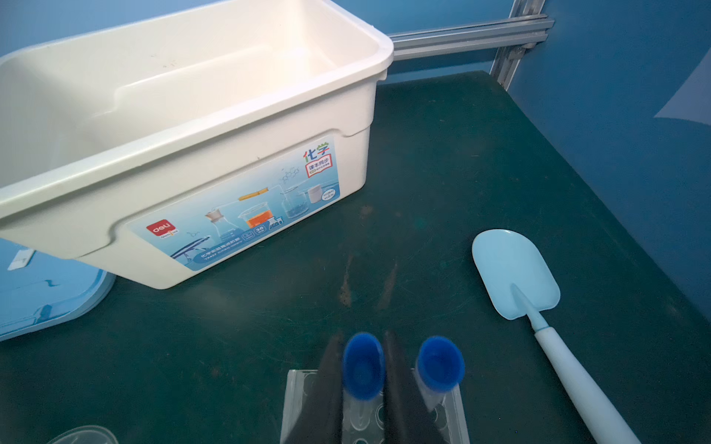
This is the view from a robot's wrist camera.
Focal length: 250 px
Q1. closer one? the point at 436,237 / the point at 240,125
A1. the point at 240,125

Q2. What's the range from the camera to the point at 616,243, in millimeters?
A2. 288 mm

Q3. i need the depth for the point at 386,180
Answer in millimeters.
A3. 355 mm

